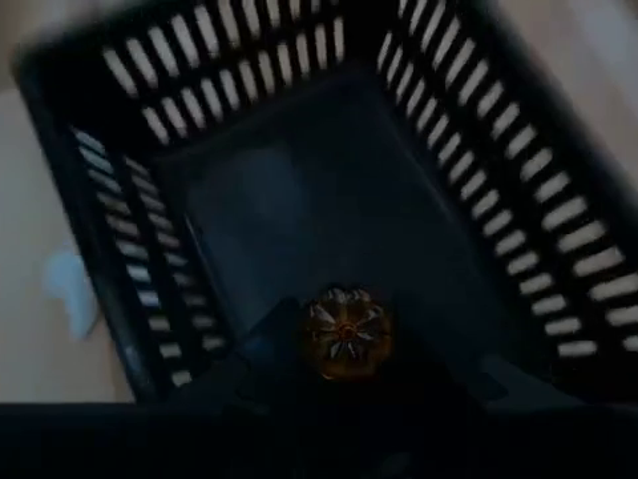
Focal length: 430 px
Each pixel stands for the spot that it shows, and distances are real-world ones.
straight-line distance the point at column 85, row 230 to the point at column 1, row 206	10.9 cm.
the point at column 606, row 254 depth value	10.9 cm.
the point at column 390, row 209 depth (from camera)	16.1 cm.
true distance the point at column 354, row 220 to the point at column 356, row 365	7.1 cm.
